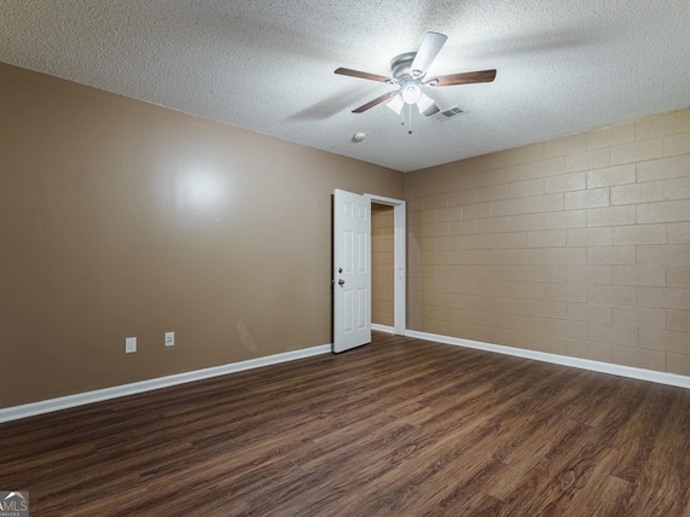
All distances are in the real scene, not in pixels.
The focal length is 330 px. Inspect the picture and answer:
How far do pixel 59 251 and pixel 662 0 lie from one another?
438 centimetres

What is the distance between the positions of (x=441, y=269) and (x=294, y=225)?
2.38 m

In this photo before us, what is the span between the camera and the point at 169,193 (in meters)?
3.21

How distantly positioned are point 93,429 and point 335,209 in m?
3.24

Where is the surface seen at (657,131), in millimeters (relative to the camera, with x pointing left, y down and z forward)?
(-3128, -1277, 3414)

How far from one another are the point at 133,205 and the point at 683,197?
518 centimetres

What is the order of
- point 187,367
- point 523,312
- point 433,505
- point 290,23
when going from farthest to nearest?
1. point 523,312
2. point 187,367
3. point 290,23
4. point 433,505

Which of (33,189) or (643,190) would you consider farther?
(643,190)

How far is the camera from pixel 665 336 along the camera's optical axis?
335cm

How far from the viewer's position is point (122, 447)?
2118 mm

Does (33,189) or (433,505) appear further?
(33,189)

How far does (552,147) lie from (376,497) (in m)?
4.18

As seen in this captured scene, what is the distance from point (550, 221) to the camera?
4087 mm

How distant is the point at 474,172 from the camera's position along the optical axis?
4753mm

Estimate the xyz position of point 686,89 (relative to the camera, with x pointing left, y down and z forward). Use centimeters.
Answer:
(-292, -144, 292)

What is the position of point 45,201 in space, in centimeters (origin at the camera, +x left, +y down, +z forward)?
(238, -46, 261)

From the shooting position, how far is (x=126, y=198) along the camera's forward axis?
2964 mm

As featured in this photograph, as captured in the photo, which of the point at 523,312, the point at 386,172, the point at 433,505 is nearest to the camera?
the point at 433,505

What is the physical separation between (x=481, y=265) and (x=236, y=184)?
338 centimetres

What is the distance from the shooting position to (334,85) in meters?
2.82

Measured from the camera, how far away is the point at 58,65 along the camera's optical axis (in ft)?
8.22

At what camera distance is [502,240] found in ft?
14.8
